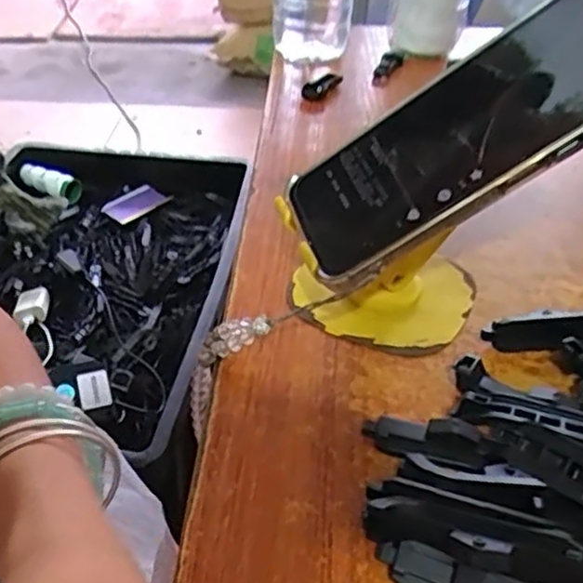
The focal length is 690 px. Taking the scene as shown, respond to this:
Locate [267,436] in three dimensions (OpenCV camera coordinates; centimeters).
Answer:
(-1.1, 6.4, 30.2)

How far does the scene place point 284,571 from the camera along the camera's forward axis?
0.839 feet

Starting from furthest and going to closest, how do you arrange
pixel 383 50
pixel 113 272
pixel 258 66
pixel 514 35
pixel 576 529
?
pixel 258 66 > pixel 113 272 > pixel 383 50 > pixel 514 35 > pixel 576 529

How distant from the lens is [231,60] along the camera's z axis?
2036 mm

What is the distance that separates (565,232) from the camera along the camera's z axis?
440mm

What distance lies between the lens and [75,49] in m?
2.318

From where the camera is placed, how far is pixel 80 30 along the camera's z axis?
7.953ft

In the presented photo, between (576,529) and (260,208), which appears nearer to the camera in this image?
(576,529)

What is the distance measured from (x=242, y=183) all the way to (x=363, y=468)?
2.560 feet

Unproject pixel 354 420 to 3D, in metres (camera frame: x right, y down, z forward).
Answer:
(0.027, 0.058, 0.312)

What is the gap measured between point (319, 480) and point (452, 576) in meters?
0.063

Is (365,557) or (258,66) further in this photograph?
(258,66)

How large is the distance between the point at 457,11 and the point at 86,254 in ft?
1.913

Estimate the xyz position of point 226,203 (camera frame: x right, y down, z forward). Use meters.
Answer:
(-0.102, -0.135, 1.051)

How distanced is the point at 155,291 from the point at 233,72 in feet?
4.459

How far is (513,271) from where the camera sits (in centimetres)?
40.6

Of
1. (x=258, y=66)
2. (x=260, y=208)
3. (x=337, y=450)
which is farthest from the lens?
(x=258, y=66)

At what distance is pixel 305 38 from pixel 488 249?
29.4cm

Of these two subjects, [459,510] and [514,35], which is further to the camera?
[514,35]

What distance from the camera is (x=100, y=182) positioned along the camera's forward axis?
109.4 cm

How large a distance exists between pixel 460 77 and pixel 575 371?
0.148 metres

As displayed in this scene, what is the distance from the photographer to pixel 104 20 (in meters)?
2.564

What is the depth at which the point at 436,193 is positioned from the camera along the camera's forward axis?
30.7cm
